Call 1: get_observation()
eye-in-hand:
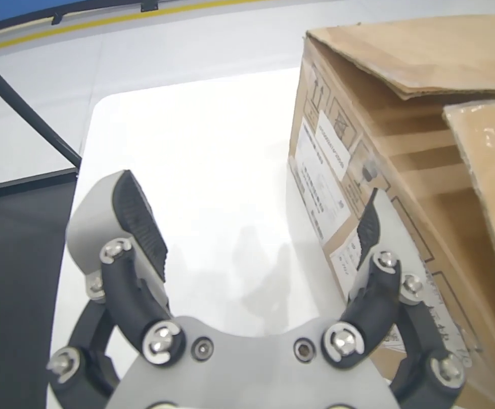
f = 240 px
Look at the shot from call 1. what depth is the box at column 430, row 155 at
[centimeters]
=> 12.1 cm
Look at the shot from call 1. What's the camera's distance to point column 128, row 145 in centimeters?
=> 33.2 cm
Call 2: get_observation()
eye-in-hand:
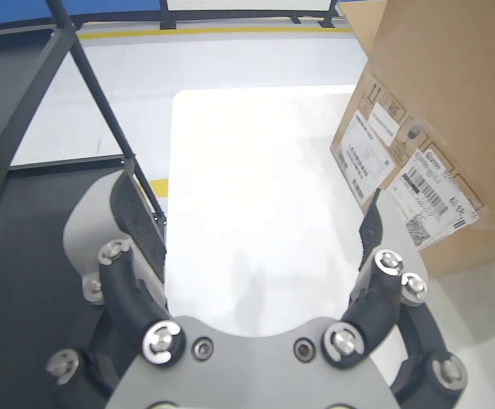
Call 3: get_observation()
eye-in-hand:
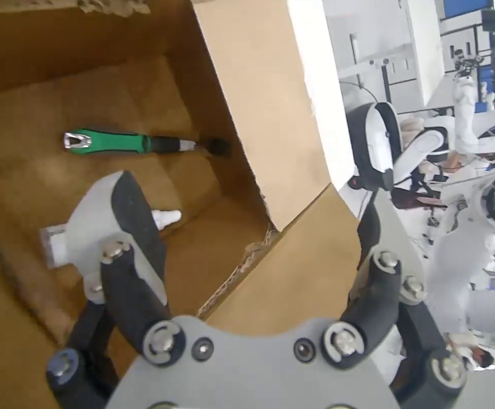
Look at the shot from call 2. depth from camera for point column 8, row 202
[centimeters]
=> 59.3 cm
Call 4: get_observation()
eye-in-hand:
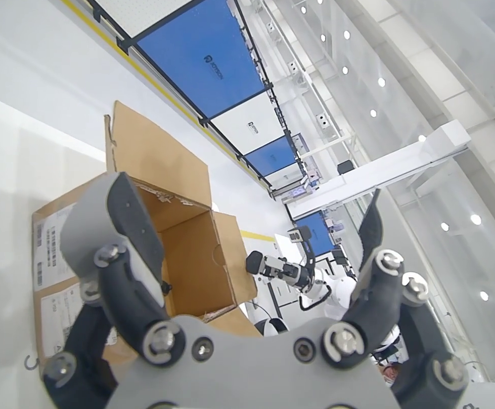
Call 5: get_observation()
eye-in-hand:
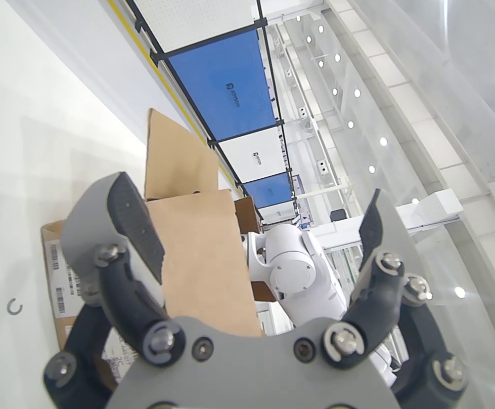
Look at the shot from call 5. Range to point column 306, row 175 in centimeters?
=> 674.6 cm
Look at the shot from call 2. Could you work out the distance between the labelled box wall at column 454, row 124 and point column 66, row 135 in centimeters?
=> 155.2 cm
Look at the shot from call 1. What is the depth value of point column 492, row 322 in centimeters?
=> 8.6 cm
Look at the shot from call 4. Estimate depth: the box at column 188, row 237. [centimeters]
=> 61.0 cm
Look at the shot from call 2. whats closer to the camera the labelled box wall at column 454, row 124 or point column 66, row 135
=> the labelled box wall at column 454, row 124
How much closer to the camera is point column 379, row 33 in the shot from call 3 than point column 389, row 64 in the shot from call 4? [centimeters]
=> 250.9 cm
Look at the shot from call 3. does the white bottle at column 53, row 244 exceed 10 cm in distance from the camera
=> yes
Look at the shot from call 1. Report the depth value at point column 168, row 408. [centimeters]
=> 5.6 cm
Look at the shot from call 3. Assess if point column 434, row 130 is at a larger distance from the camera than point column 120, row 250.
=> yes
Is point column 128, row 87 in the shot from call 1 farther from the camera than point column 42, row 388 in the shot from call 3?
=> yes
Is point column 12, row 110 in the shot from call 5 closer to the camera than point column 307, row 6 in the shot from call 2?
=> yes
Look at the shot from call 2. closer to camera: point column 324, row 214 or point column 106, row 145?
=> point column 324, row 214
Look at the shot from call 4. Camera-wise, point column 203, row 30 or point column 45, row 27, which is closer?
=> point column 45, row 27
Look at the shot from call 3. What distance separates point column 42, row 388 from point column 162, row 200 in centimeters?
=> 22.4 cm
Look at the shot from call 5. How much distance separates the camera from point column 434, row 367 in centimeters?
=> 6.6 cm
